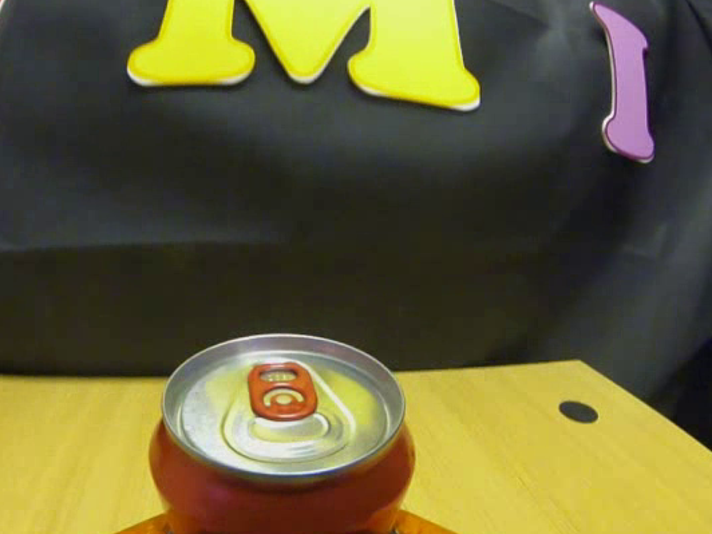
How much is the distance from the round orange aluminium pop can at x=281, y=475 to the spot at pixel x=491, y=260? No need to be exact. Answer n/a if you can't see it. 17 inches
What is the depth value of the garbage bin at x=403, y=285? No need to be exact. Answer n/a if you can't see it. n/a
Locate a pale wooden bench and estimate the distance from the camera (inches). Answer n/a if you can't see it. x=613, y=489, 12 inches
